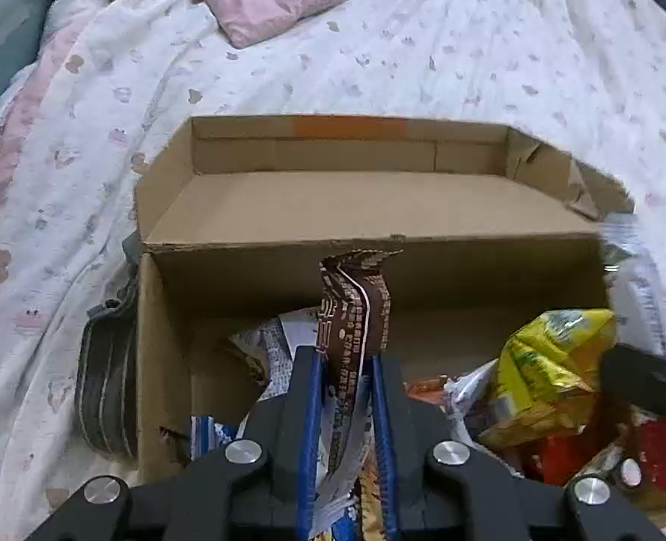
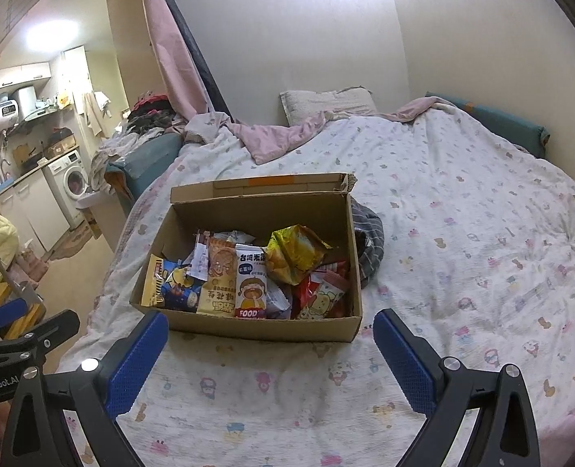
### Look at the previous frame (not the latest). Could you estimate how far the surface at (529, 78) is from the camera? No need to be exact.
59 cm

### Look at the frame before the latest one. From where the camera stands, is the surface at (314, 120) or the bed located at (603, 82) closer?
The surface at (314, 120)

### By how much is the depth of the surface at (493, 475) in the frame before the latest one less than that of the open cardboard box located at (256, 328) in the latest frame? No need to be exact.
19 cm

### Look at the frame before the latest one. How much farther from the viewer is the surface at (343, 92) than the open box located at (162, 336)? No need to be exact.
31 cm

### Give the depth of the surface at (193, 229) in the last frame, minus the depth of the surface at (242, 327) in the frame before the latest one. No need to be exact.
11 cm

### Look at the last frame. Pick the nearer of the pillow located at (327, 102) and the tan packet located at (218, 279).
The tan packet

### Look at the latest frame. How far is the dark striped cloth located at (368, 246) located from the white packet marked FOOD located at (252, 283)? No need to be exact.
18 cm

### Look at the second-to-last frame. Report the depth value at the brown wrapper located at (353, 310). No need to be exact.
12 cm

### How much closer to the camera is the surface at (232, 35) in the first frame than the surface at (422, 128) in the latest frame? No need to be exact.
31 cm

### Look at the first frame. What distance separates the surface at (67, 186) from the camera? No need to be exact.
36 cm

